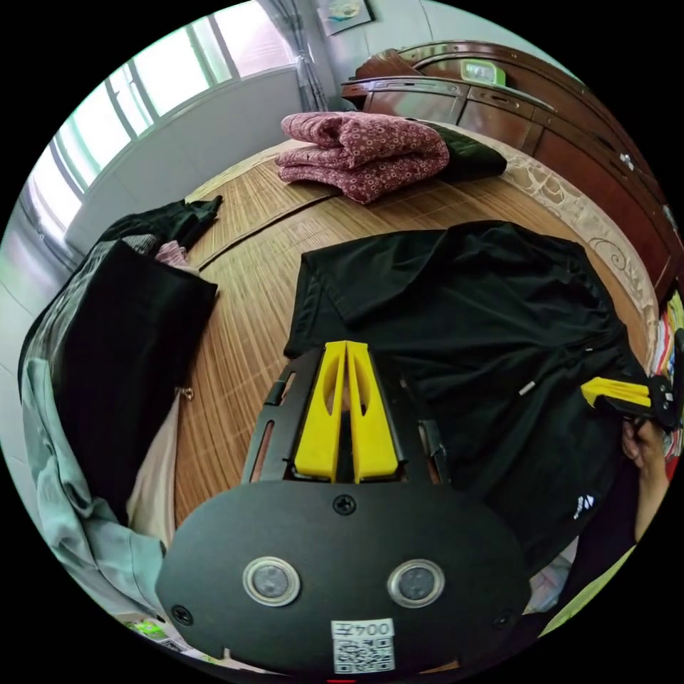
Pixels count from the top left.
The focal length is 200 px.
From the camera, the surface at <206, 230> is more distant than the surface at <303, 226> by nine centimetres.
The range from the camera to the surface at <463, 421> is seventeen centimetres.
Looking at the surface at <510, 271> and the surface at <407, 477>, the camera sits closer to the surface at <407, 477>.
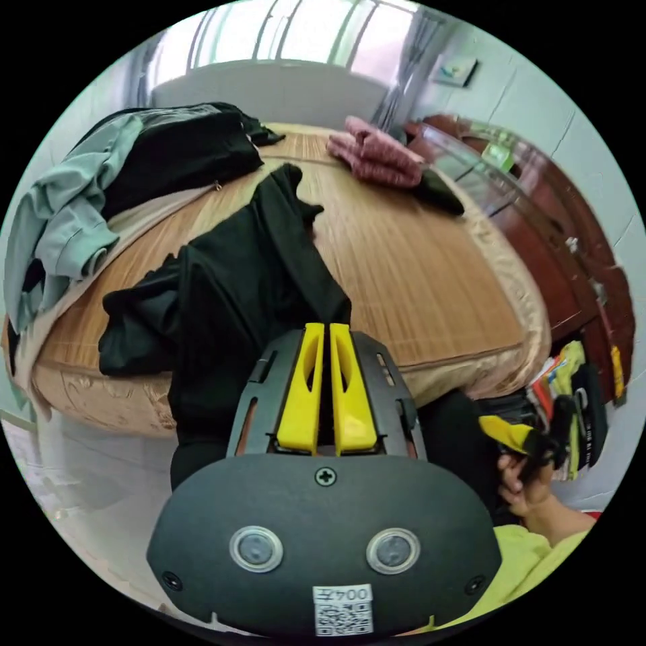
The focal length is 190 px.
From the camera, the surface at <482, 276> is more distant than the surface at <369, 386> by thirty-seven centimetres.
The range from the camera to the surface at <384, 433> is six centimetres.
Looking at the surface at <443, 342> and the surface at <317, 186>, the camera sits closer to the surface at <443, 342>.
